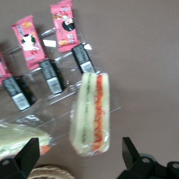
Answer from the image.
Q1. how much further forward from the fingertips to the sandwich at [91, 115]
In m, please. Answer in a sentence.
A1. The approach depth from the fingertips to the sandwich at [91, 115] is about 0.073 m.

